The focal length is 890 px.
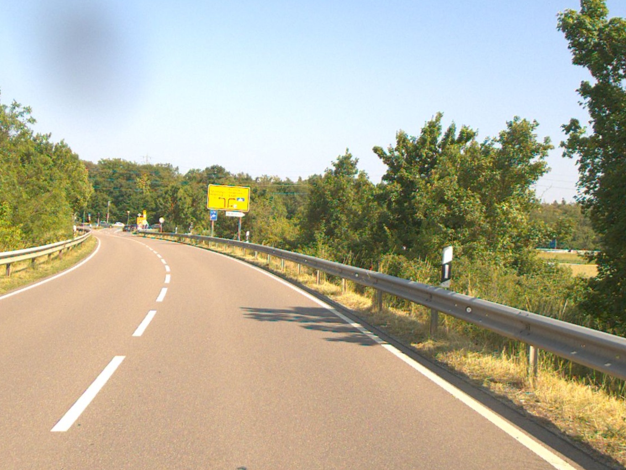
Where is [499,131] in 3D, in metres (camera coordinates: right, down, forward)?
(5.04, -2.67, 24.65)

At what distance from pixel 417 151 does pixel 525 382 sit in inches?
881

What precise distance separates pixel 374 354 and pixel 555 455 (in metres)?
4.79

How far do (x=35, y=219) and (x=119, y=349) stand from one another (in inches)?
1200

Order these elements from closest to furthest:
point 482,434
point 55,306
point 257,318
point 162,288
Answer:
1. point 482,434
2. point 257,318
3. point 55,306
4. point 162,288

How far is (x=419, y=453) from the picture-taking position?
6.24m

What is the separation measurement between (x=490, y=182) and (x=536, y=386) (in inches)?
663

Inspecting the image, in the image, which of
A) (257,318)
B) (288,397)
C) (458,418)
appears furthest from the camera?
(257,318)

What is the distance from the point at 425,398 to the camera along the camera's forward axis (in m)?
8.17

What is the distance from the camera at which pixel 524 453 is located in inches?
247

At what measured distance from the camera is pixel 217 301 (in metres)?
18.4

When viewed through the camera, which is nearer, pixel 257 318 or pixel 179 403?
pixel 179 403

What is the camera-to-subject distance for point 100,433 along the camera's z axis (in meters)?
6.57

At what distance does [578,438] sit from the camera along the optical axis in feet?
22.1

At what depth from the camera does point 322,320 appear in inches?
581

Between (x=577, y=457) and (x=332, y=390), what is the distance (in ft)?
8.87

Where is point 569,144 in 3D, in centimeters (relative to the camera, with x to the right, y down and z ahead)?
(423, -143, 1516)

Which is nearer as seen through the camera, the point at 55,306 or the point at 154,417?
the point at 154,417

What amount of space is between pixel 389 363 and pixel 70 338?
4.43 meters

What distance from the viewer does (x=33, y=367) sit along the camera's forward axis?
374 inches

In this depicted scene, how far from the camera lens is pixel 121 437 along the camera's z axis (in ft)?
21.1

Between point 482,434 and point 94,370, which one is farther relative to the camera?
point 94,370

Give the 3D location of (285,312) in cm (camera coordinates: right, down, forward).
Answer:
(-50, 133, 1623)
